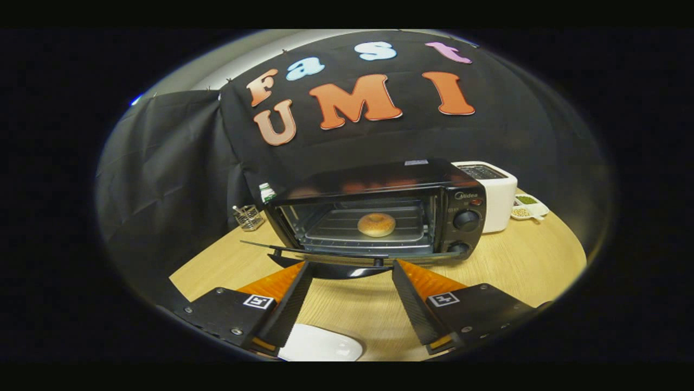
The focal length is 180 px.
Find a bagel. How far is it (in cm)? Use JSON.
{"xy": [377, 223], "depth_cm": 37.4}
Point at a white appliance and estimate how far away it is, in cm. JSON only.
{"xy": [500, 182], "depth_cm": 28.1}
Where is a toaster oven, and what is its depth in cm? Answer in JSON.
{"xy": [425, 193], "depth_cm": 24.2}
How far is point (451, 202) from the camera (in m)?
0.224
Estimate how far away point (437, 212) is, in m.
0.247
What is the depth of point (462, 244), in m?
0.253
